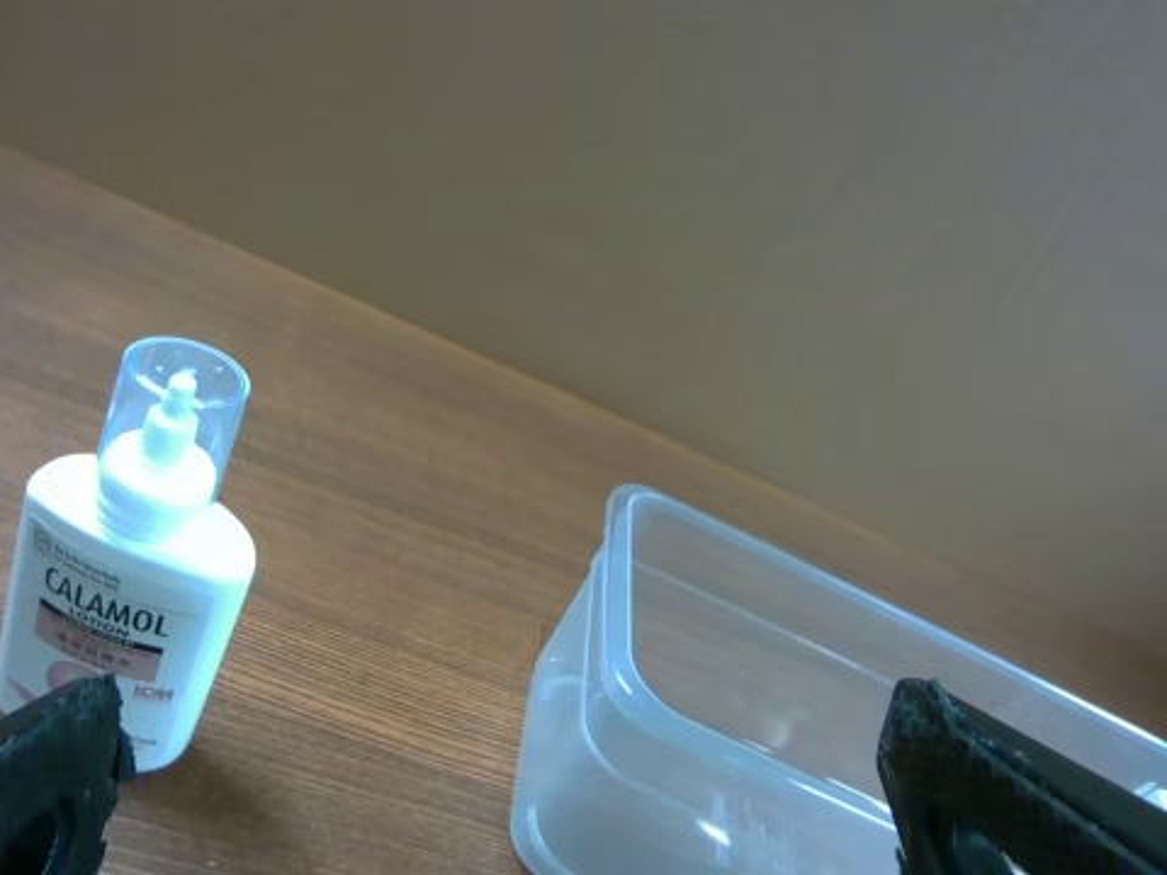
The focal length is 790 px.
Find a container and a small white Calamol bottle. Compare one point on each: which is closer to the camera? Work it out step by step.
Container: pixel (725, 659), depth ≈ 36.6 cm
Small white Calamol bottle: pixel (134, 555), depth ≈ 19.4 cm
Depths: 19.4 < 36.6
Closer: small white Calamol bottle
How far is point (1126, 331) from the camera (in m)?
0.596
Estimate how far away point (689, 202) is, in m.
0.560
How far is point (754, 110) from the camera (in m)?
0.527
